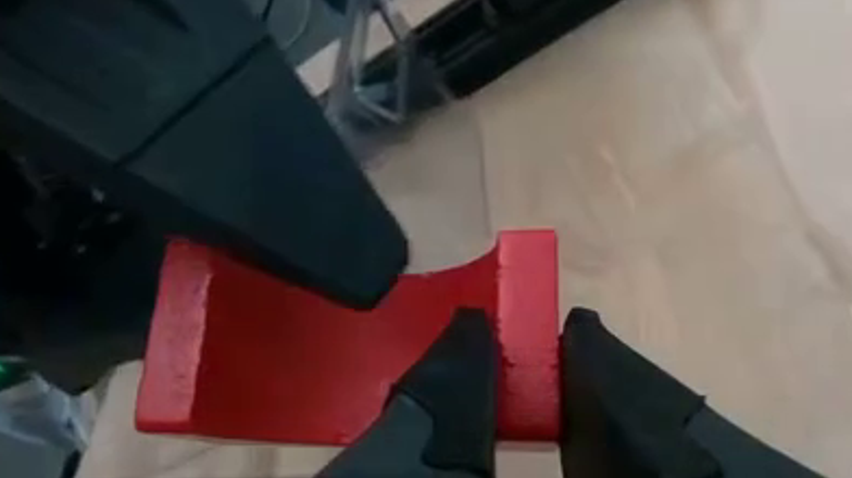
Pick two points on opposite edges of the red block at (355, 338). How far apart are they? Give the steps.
Real size ~ 5.9 cm
Edge pixels: (149, 343), (557, 335)
Size in the image = sqrt((557 - 149)**2 + (343 - 335)**2) = 408 px
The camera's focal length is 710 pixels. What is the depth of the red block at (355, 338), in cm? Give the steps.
Depth = focal length * real size / size in the image = 710 * 5.9 / 408 = 10.3 cm
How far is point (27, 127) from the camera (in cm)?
8.6
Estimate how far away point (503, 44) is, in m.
0.374
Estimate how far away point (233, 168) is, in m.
0.090
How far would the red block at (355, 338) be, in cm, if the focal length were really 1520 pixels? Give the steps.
Depth = focal length * real size / size in the image = 1520 * 5.9 / 408 = 22.0 cm
